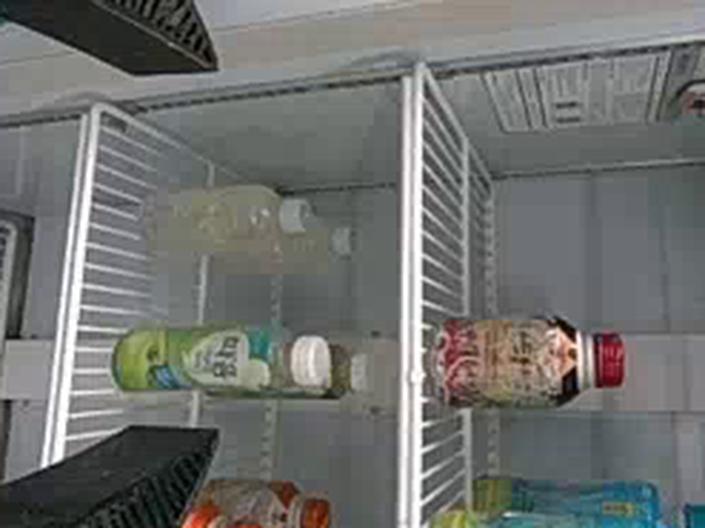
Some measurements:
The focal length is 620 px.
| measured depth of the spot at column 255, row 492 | 61 cm. |
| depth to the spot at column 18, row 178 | 80 cm. |
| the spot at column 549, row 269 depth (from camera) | 71 cm. |
